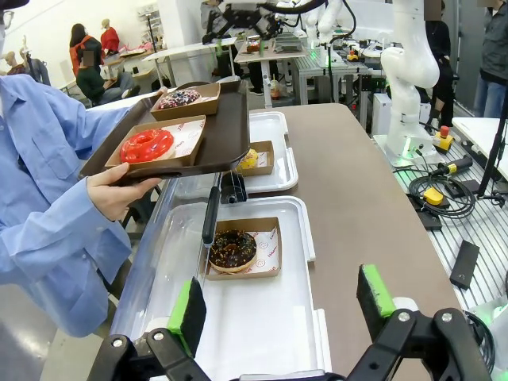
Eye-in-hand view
> Quick check: width of the dark sprinkled donut at (233, 248)? Tell me briefly.
Roughly 83 mm.
> The dark sprinkled donut at (233, 248) and the red donut at (141, 152): which is further from the camera? Tell me briefly.
The dark sprinkled donut.
